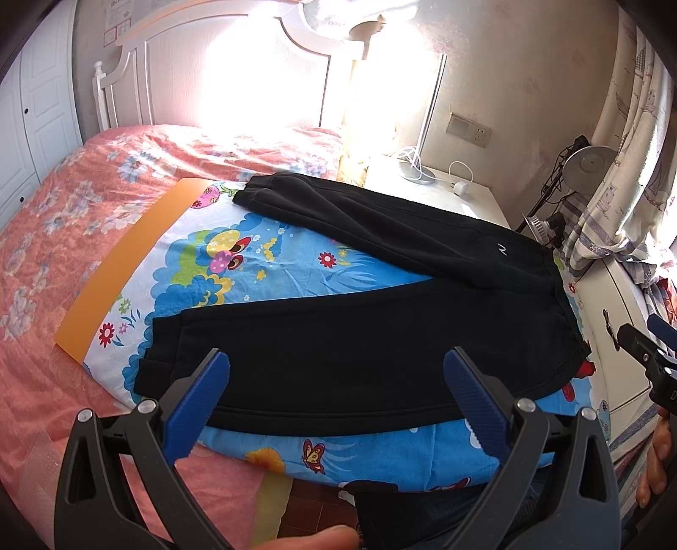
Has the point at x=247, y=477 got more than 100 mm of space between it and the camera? yes
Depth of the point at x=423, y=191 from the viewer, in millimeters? 773
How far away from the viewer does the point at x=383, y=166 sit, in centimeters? 85.8
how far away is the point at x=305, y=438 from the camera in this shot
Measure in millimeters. 279
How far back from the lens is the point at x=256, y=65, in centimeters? 67.5
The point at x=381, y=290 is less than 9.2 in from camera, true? no
